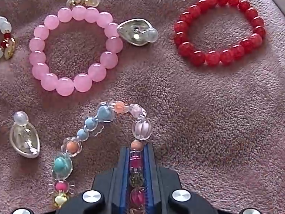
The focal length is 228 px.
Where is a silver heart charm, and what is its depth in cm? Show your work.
Pixel: (137, 30)
Endpoints: (121, 37), (153, 27)
Span in pixels = √((153 − 121)² + (37 − 27)²) = 34 px
True span ≈ 2.3 cm
Distance = focal length × true span ÷ span in pixels = 228 × 2.3 ÷ 34 = 15.4 cm
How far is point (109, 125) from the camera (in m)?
0.130
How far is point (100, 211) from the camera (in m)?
0.075
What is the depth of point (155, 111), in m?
0.130
